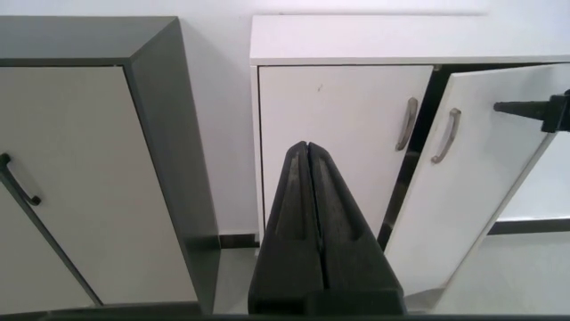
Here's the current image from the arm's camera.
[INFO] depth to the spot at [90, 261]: 624 mm
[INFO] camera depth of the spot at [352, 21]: 564 mm
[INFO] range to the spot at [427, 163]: 482 mm
